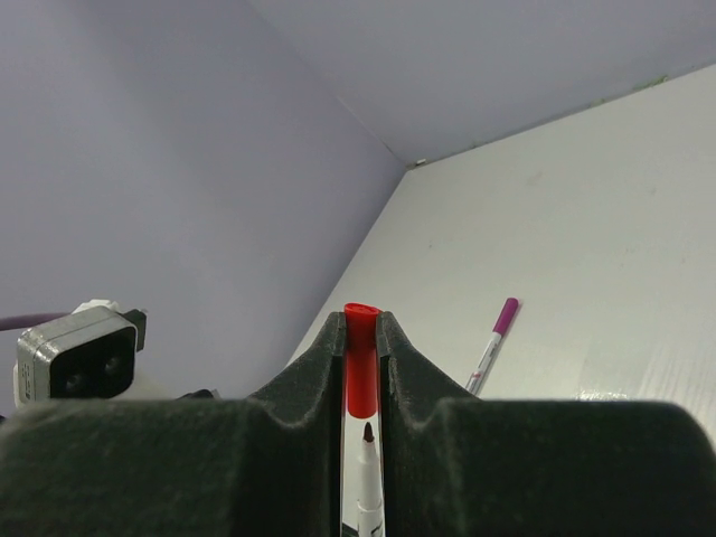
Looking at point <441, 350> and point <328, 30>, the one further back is point <328, 30>.
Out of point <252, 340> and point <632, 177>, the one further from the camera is point <252, 340>.
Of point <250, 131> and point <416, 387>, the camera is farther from point <250, 131>.
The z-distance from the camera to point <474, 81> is 0.691 m.
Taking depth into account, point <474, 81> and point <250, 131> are 0.398 m apart.
